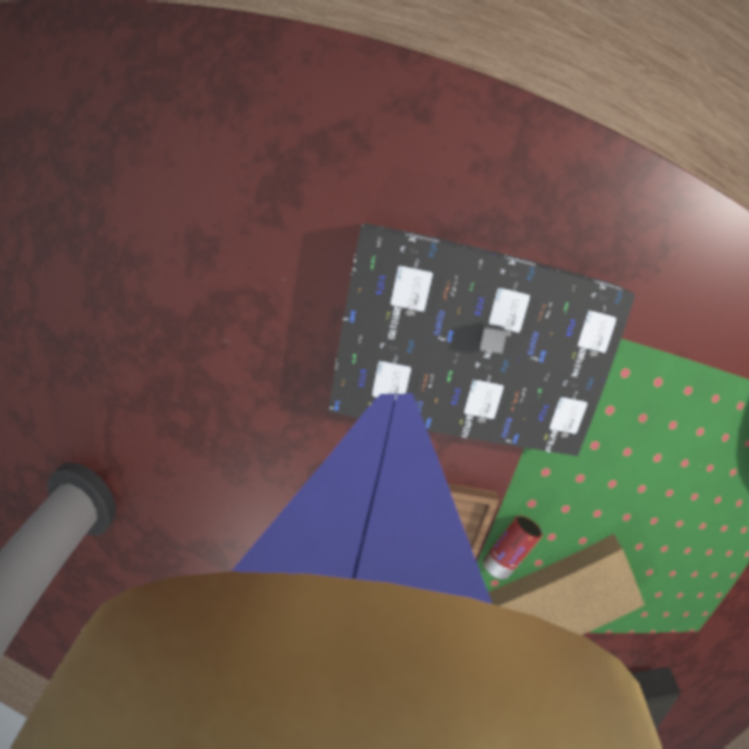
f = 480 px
<question>lateral offset of point column 173, row 386 from the end effector's fingertips. Use inches. Answer in JSON. Count right as positive.</question>
<answer>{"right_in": -8.8}</answer>
<question>If you want to line up with the battery, is it a left or a right move? Answer in JSON.</question>
<answer>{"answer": "right"}</answer>
<question>What's the distance between the gripper's fingertips and the cube near column 492, row 337? Use inches. Answer in JSON.</question>
<answer>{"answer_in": 7.5}</answer>
<question>In the gripper's frame, what is the left/right and up/down move toward the box near column 576, row 589? Use inches. Answer in JSON. Count right and down as positive.</question>
<answer>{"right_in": 6.8, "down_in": 12.3}</answer>
<question>Homework: given the wrist camera view, must the robot's hand move up or down to point directly at the battery? Answer in JSON.</question>
<answer>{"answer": "down"}</answer>
<question>Tell me the gap between the fingertips and the book. Use inches. Answer in JSON.</question>
<answer>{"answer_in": 8.0}</answer>
